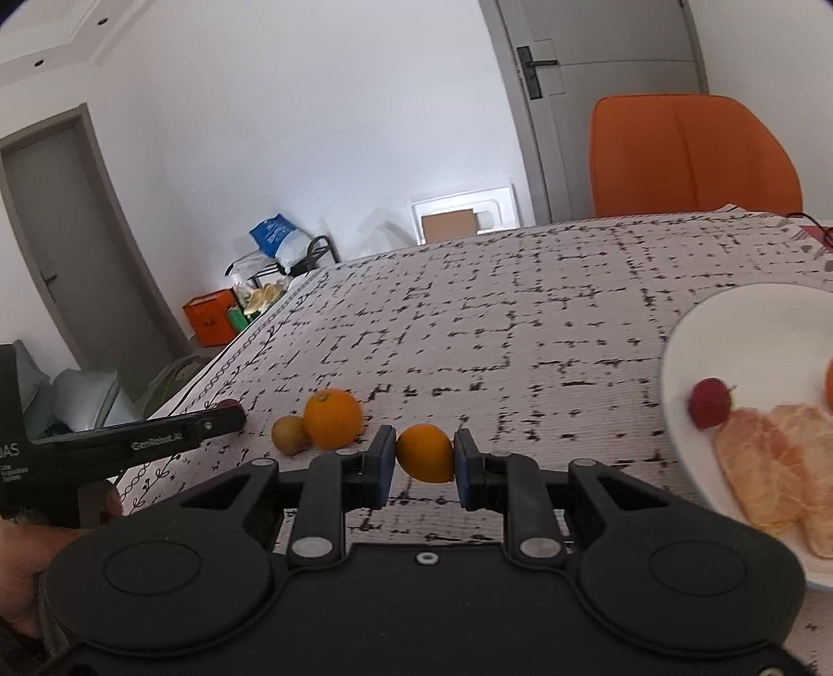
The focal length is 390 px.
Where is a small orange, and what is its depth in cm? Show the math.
Pixel: (425, 453)
Opposite edges: (425, 424), (425, 482)
Span in pixels = 482 - 424 = 58 px
Real span ≈ 2.0 cm
Distance from the camera = focal length * real span / span in pixels = 390 * 2.0 / 58 = 13.4 cm
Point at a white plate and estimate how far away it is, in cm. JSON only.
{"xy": [692, 333], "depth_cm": 17.7}
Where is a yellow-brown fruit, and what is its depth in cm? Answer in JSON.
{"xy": [291, 434], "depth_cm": 23.3}
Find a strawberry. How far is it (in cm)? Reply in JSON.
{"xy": [708, 403], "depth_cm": 14.7}
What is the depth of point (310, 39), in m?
1.305
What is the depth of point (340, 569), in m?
0.052
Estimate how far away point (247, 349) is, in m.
0.401
